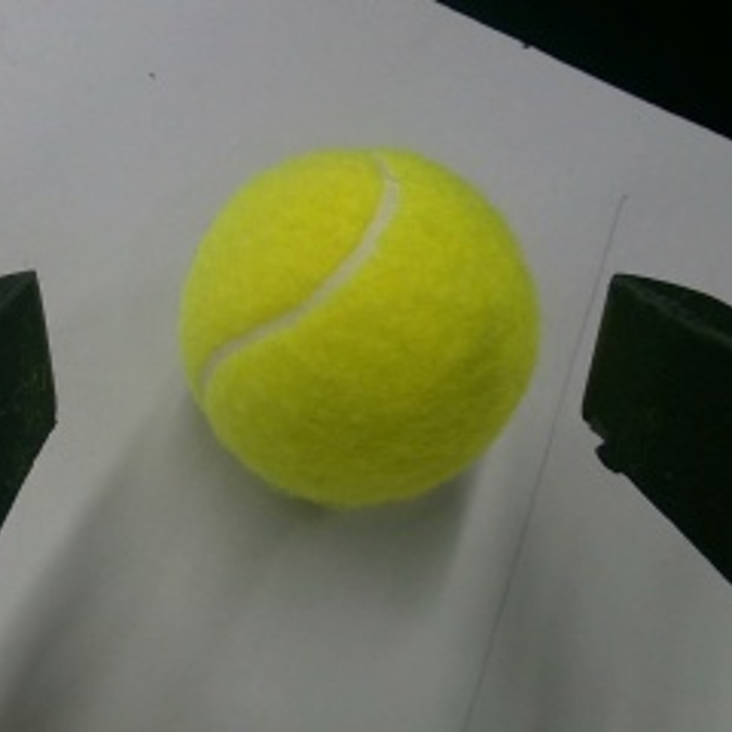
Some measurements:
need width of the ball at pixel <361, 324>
2.4 inches wide.
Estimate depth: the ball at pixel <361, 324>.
It's roughly 3.8 inches from the lens.
